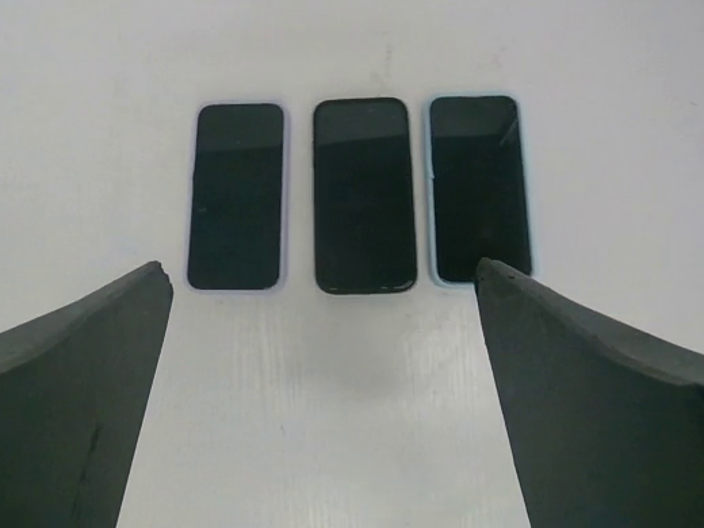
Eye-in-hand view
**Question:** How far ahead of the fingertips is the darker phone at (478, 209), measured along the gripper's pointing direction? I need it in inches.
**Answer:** Approx. 6.6 in.

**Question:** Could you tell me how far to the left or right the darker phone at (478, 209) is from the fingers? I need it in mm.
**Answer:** From here, 113 mm right.

